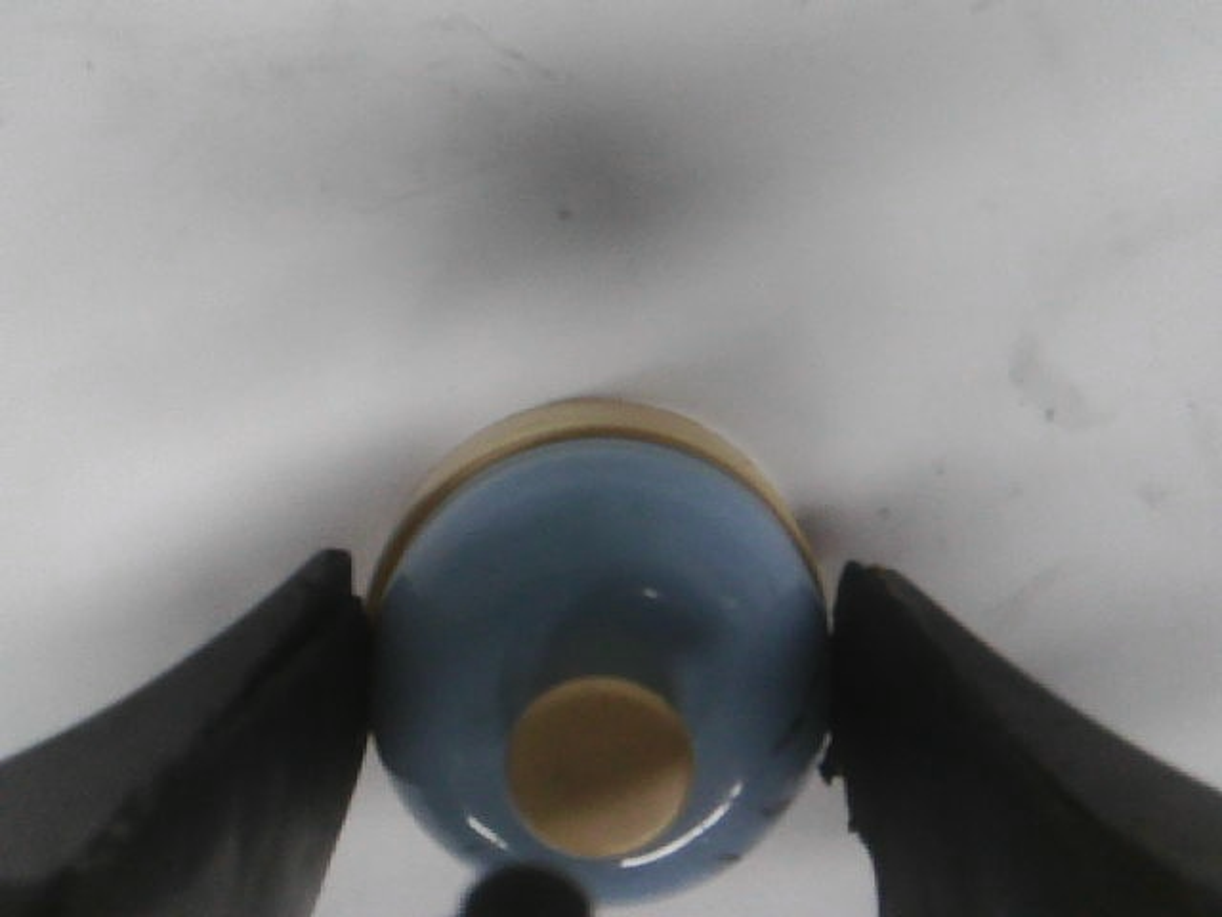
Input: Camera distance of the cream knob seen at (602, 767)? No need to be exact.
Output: 9 cm
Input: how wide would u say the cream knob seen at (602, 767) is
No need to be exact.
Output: 2 cm
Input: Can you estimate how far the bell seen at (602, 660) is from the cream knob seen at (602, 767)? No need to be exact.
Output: 1 cm
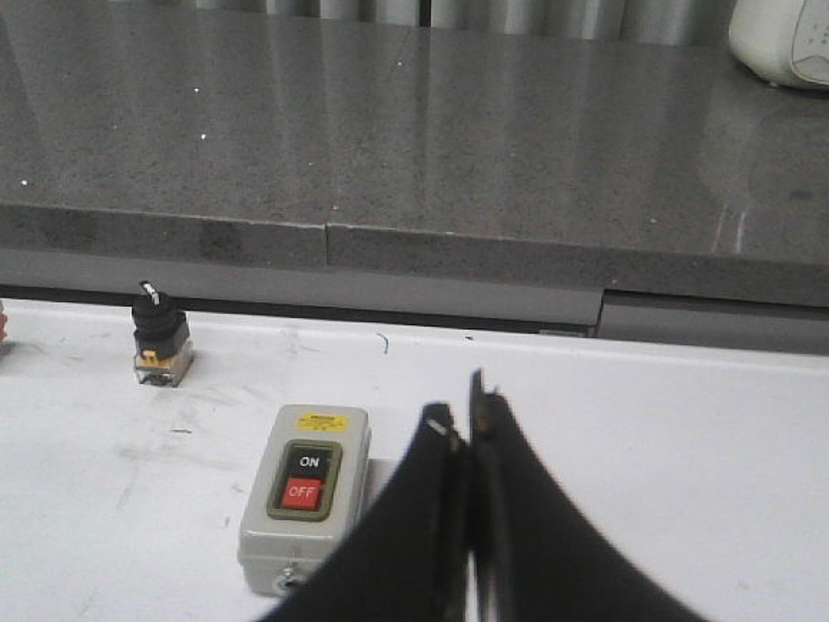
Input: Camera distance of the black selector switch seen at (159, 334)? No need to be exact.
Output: 49 cm
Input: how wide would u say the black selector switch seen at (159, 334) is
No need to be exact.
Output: 4 cm
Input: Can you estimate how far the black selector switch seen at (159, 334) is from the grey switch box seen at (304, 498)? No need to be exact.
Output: 19 cm
